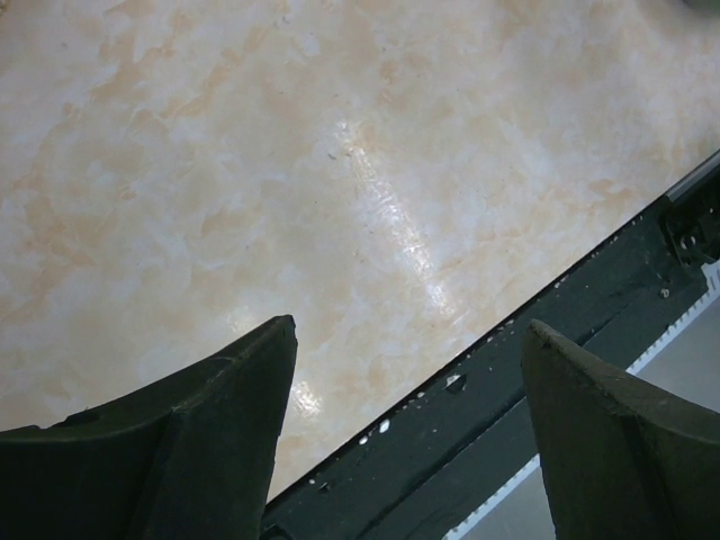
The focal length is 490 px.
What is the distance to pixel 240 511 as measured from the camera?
106 mm

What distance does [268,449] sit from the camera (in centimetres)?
12.6

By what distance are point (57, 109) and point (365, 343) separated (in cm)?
23.0

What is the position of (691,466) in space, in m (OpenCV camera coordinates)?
(0.041, 0.024, 0.056)

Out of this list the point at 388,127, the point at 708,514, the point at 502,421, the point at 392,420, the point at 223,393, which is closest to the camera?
the point at 708,514

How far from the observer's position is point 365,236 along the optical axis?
34.1cm

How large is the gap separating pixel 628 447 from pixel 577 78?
1.280 feet

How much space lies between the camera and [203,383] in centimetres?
9.7

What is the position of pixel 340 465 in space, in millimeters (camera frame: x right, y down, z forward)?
(-14, 141, 352)

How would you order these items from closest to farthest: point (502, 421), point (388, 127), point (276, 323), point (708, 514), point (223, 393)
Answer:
point (708, 514) → point (223, 393) → point (276, 323) → point (388, 127) → point (502, 421)

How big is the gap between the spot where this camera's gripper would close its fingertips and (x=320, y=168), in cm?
20.2

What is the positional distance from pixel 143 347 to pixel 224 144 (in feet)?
0.43

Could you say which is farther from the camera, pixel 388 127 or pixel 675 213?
pixel 675 213

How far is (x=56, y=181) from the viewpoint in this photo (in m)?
0.28

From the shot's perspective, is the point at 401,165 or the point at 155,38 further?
the point at 401,165

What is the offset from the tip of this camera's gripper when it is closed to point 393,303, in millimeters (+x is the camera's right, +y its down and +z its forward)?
(11, 5, 205)

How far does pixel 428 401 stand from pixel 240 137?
9.06 inches

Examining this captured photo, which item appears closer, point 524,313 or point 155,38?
point 155,38

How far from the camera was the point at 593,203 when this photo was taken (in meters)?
0.40

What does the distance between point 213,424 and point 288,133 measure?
10.04 inches

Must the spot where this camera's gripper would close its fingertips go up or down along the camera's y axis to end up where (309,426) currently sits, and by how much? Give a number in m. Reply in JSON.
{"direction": "down", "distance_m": 0.090}

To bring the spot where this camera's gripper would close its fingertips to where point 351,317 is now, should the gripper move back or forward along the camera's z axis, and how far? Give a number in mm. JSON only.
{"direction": "forward", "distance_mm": 196}

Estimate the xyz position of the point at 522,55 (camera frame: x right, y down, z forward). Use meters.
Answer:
(0.127, -0.167, 0.368)

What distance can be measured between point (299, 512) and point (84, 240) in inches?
8.90

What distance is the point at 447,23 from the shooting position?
34.5 centimetres

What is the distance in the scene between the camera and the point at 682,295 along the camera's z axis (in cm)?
44.4

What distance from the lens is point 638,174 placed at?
41.8 centimetres
